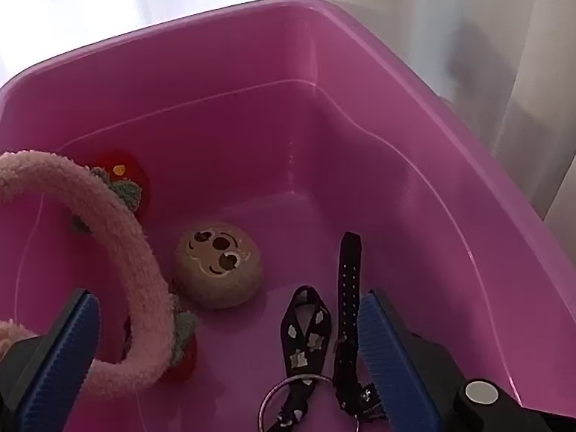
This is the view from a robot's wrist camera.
> Which side of the fluffy pink headband at (107,234), left or right from the camera's view, can a gripper come in from sideways with no risk of bumping the round beige face clip at (218,268)?
A) right B) left
B
> Would cropping away the right half of the photo leave the part of the pink plastic tub at (487,160) in it?
A) no B) yes
A
> If the round beige face clip at (218,268) is nudged a bit to the right in the camera view, does the horizontal gap between it and the fluffy pink headband at (107,234) shrink?
A) no B) yes
A
